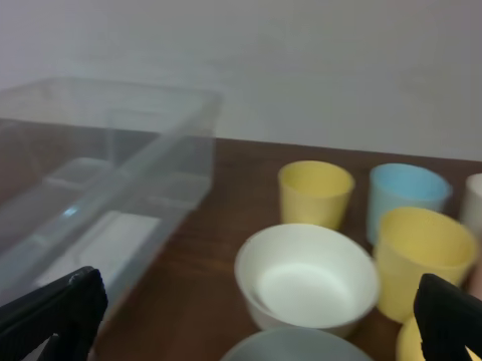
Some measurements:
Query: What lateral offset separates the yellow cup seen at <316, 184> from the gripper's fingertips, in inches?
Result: right: 2.7 in
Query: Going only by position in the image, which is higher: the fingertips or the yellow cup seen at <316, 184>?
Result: the yellow cup seen at <316, 184>
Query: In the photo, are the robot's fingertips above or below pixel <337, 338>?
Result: above
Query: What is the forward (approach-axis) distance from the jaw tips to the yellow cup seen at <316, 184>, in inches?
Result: about 10.7 in
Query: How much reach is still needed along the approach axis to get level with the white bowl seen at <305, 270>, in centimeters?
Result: about 19.3 cm
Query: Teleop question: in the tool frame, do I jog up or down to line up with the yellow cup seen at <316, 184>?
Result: down
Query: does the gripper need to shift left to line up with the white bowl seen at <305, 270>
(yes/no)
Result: no
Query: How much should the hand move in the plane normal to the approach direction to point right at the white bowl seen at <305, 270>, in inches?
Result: right: 2.0 in / down: 6.0 in
